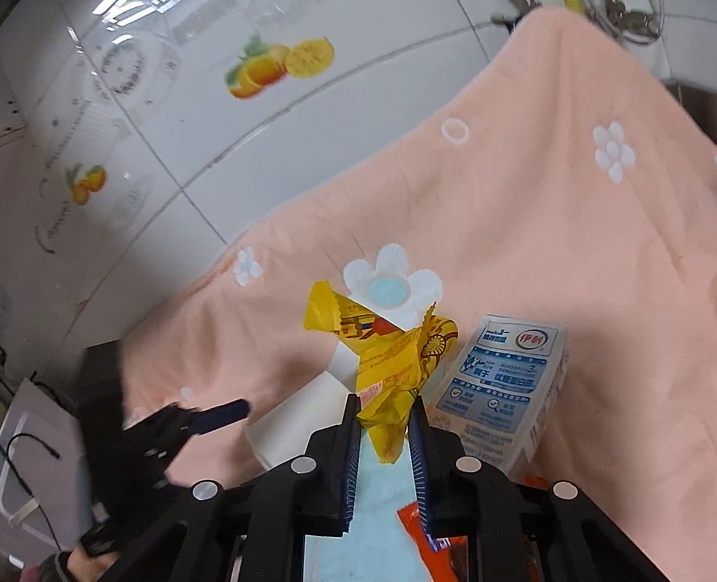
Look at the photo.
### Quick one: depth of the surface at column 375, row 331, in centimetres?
About 14.9 cm

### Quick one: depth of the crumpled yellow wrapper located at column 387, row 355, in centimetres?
About 13.7 cm

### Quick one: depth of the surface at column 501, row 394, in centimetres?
About 15.9 cm

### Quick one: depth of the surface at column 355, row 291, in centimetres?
About 31.7 cm

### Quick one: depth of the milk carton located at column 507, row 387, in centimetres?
About 16.1 cm

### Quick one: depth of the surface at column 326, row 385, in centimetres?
About 23.0 cm

